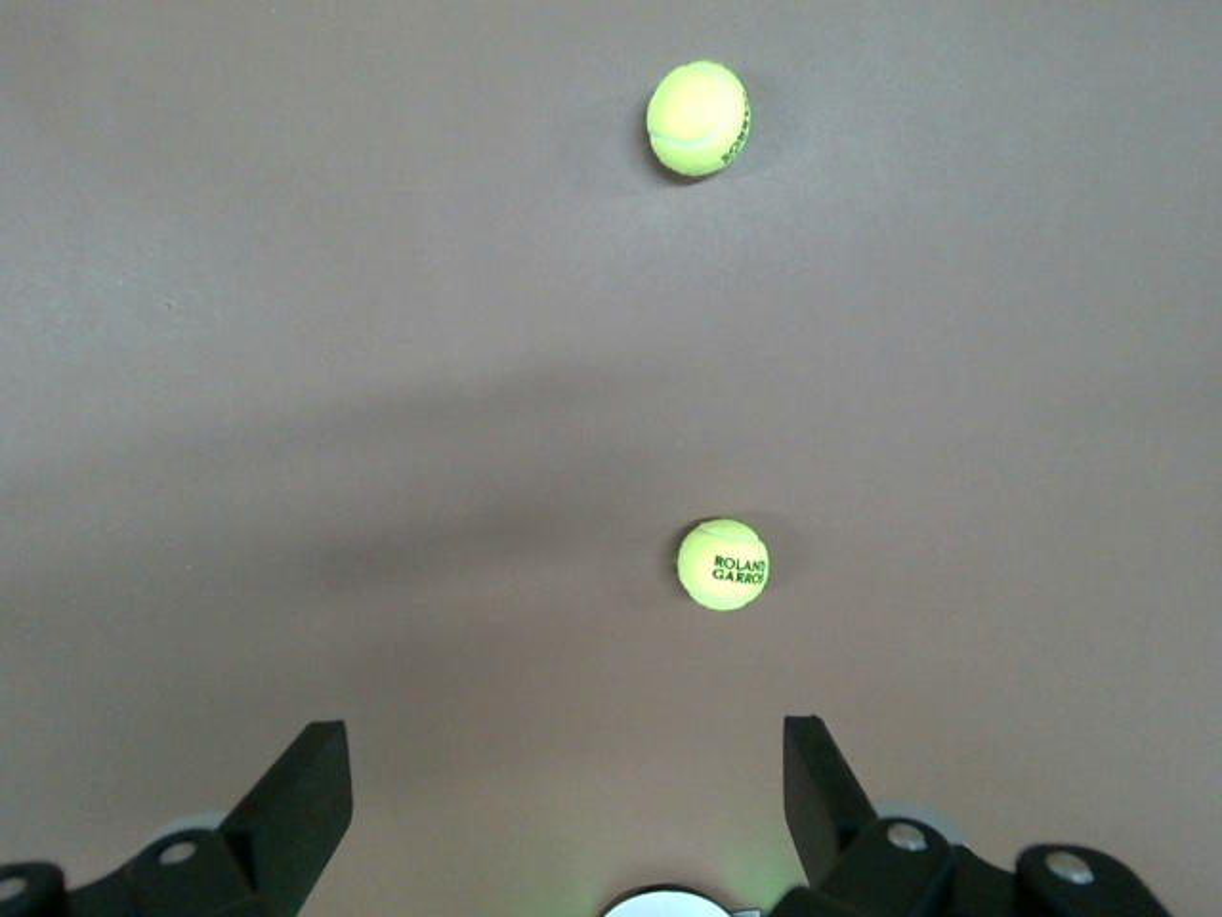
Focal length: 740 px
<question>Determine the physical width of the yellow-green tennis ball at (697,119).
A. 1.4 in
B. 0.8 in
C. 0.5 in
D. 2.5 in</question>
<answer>D</answer>
